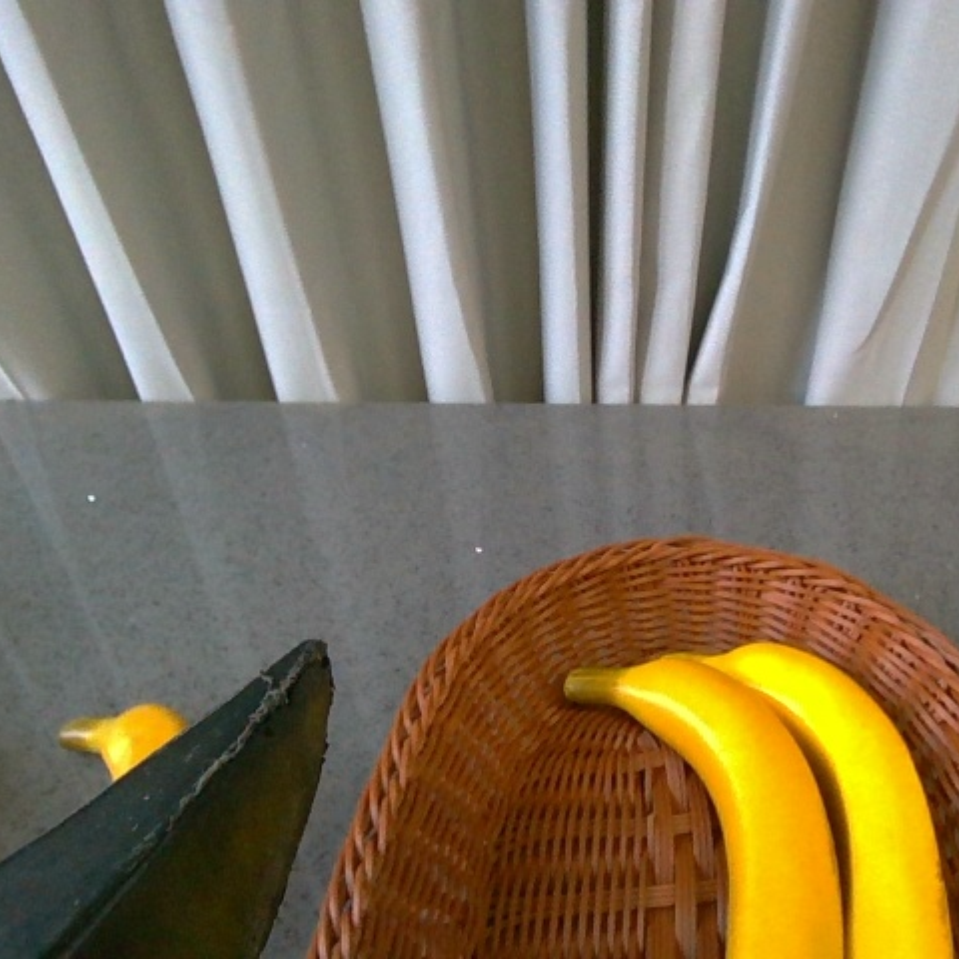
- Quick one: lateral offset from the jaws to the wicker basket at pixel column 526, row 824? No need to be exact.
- Left 4 cm.
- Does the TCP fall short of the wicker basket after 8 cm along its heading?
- Yes.
